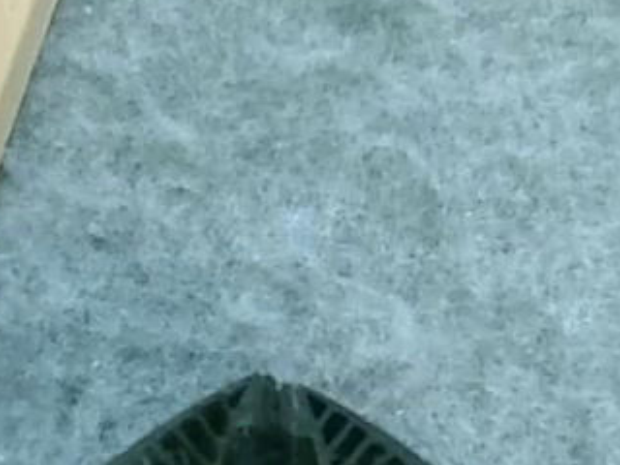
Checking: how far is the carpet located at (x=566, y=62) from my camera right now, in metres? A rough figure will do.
0.16 m
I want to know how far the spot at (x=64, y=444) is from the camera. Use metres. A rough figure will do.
0.14 m
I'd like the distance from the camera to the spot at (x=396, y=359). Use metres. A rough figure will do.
0.15 m
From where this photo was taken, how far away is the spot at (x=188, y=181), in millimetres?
156 mm
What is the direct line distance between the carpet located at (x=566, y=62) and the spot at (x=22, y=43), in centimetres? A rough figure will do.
10 cm
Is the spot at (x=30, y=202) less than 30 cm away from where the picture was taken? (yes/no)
yes
